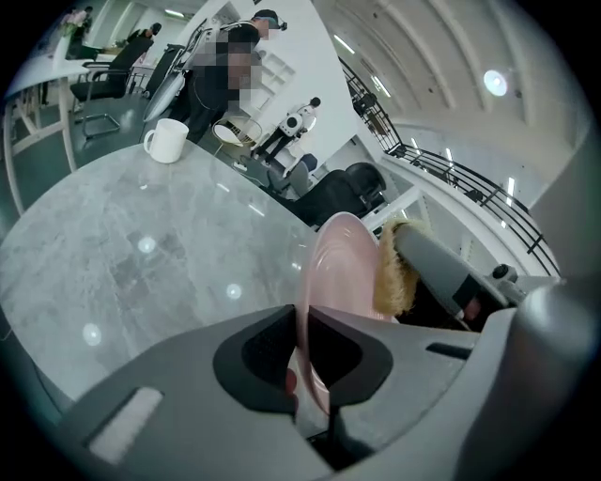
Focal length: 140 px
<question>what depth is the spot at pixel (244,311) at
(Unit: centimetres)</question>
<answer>24 centimetres</answer>
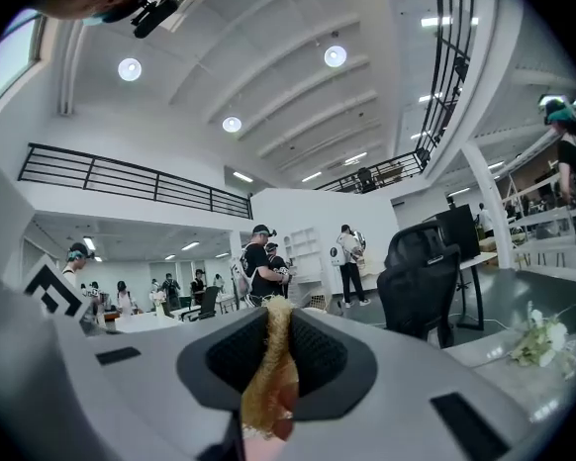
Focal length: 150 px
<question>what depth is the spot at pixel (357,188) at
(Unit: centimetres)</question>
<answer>474 centimetres</answer>
